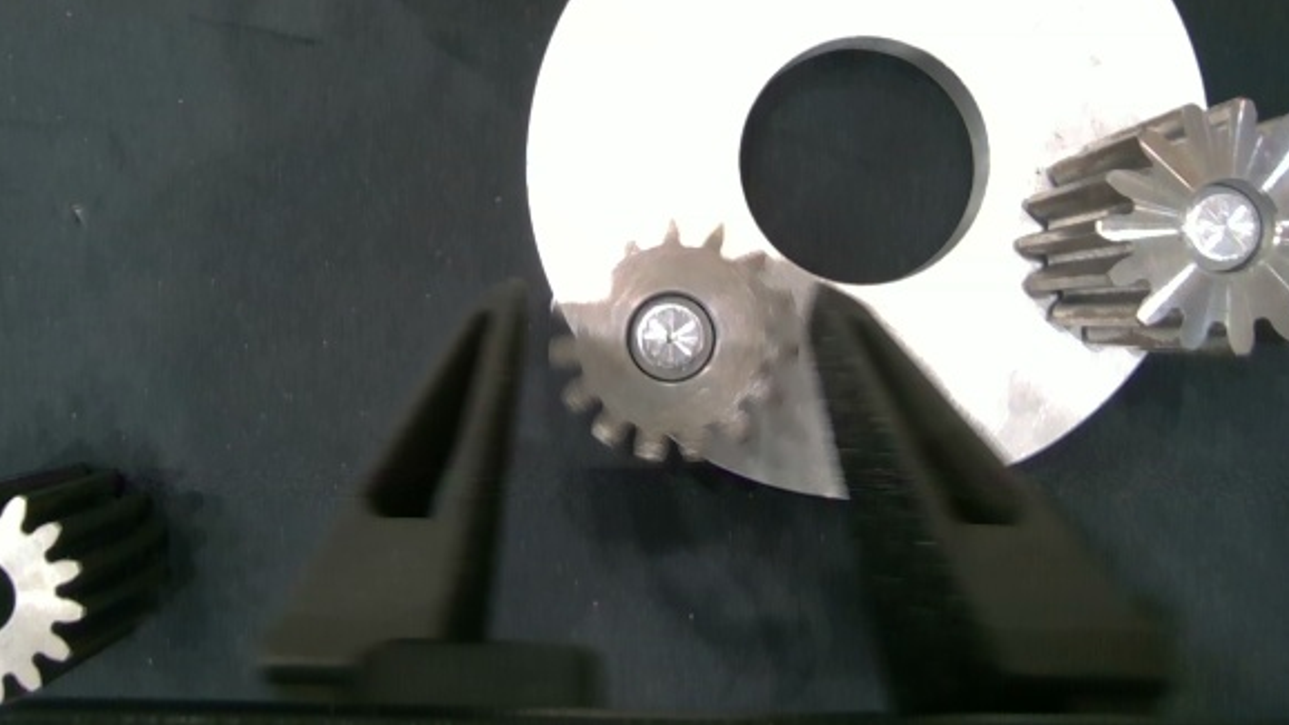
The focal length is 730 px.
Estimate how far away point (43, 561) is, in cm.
13.6
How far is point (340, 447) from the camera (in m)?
0.16
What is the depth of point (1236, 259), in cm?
11.6
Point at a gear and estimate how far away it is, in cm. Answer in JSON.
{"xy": [670, 342], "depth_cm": 11.8}
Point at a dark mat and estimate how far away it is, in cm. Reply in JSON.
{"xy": [228, 195], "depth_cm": 15.9}
